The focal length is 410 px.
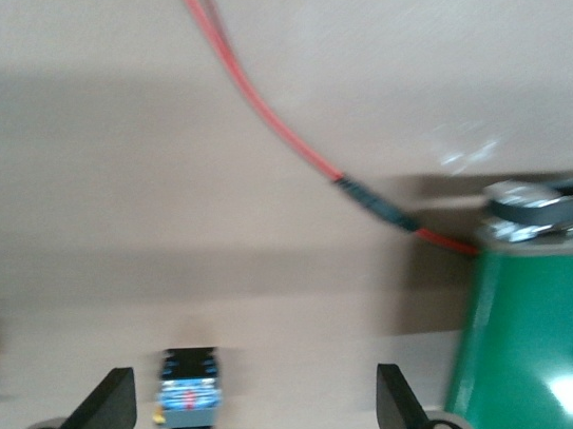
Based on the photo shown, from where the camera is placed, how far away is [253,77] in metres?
0.21

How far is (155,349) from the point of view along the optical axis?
0.26m

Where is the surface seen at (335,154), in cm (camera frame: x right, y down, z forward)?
(2.7, -3.4, 23.0)

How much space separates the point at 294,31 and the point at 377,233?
12.5cm

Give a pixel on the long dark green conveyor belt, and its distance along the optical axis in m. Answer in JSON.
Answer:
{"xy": [545, 365], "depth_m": 0.223}

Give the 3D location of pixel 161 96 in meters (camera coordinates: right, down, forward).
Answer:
(-0.063, -0.059, 0.205)

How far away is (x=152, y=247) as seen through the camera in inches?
9.25

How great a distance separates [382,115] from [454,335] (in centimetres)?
17.2

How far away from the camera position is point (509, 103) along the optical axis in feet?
0.77

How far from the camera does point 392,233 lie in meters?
0.25

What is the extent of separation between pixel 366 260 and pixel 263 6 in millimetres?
156

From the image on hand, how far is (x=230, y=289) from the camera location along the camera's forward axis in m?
0.25

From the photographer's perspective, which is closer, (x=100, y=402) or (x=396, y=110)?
(x=100, y=402)

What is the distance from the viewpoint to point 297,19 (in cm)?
20.1

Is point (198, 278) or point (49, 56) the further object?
point (198, 278)

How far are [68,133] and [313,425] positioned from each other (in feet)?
0.86

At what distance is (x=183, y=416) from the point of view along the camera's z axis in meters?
0.25

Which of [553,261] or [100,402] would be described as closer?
[100,402]
